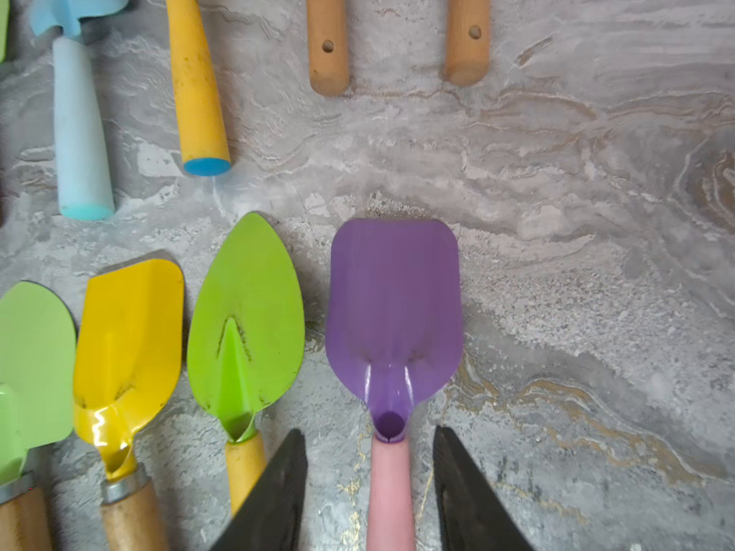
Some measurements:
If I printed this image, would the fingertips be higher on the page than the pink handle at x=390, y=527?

Yes.

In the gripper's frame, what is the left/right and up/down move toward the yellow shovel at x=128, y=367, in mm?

Shift 132 mm left and 39 mm down.

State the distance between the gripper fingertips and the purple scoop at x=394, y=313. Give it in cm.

Looks like 7.5 cm.

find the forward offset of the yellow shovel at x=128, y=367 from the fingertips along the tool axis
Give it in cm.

Approximately 7.0 cm.

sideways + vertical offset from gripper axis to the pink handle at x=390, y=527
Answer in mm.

Shift 7 mm right and 82 mm down.

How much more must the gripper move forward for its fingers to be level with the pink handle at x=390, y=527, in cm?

About 2.2 cm.

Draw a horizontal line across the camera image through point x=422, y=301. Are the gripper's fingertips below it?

Yes.

